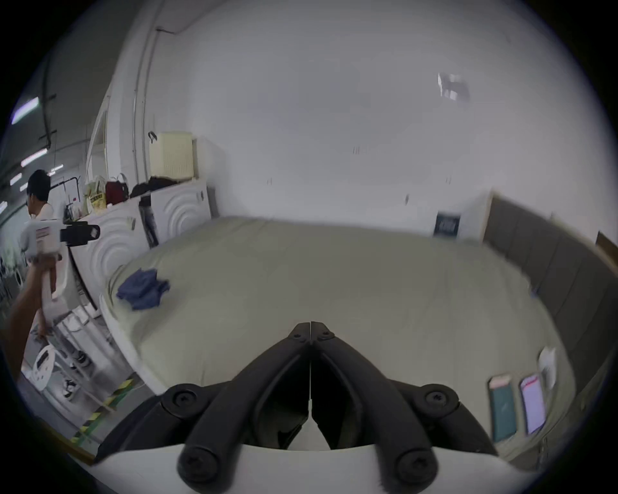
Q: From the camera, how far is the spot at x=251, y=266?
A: 72.4 cm
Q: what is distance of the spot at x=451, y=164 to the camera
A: 83.2 cm
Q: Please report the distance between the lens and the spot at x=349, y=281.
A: 62.9 cm
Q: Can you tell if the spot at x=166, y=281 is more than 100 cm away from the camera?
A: No
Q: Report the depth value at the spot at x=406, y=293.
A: 54.4 cm
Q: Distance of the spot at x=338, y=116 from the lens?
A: 96.4 cm
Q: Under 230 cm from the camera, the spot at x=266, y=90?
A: Yes
